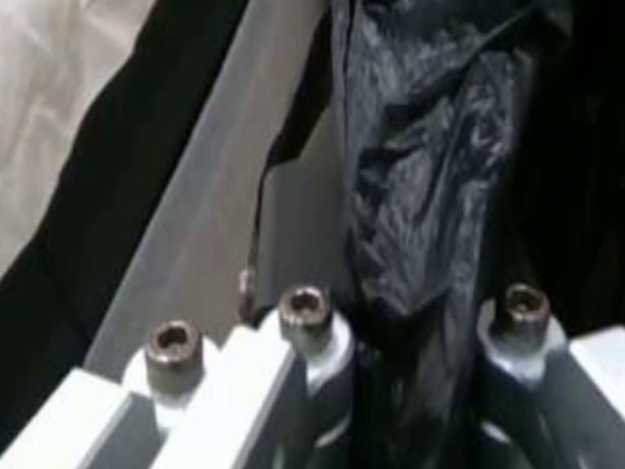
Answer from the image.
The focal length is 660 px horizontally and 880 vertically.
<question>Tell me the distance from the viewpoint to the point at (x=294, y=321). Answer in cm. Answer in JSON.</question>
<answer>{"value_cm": 10}</answer>
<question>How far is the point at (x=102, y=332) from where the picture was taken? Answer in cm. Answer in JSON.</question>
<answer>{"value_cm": 51}</answer>
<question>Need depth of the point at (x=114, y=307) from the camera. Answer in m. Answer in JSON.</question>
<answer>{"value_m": 0.53}</answer>
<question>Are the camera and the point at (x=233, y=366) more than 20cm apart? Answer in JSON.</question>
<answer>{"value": false}</answer>
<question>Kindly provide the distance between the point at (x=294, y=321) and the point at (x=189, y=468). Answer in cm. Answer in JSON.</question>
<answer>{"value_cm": 3}</answer>
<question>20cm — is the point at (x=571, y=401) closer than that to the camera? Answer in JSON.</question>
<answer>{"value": true}</answer>
